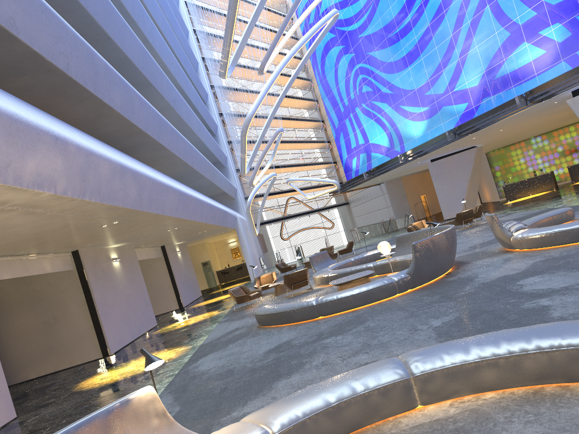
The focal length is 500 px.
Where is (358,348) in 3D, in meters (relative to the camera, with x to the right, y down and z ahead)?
(1.01, 1.69, 7.35)

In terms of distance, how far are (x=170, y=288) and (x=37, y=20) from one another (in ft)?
63.8

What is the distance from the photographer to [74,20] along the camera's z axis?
13531 mm

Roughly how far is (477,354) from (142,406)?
292 centimetres

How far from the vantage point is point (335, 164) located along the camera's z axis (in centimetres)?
6045

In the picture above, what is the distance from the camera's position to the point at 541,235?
1081 cm

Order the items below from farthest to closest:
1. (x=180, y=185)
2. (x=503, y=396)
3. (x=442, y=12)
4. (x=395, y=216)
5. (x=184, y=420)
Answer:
(x=395, y=216) > (x=442, y=12) > (x=180, y=185) > (x=184, y=420) > (x=503, y=396)

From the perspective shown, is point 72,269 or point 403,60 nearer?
point 72,269

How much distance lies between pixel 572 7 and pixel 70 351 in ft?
71.3

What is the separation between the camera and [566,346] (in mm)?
4055

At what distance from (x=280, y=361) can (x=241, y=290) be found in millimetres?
9781

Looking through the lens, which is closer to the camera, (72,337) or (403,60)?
(72,337)

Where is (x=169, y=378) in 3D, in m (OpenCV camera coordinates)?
(-2.23, 2.70, 9.35)

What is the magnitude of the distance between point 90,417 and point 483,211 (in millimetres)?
29635

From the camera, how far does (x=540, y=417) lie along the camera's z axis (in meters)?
3.77

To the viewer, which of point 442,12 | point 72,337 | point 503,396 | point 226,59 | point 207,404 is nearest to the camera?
point 503,396

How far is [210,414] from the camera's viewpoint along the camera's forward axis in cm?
636

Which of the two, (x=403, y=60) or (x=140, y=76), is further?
(x=403, y=60)

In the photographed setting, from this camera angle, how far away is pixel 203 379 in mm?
8424

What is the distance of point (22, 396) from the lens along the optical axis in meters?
12.7

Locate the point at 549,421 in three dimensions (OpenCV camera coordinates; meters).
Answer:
(1.91, 1.38, 3.69)

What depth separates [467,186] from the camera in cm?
3193

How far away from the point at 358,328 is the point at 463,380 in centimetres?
433
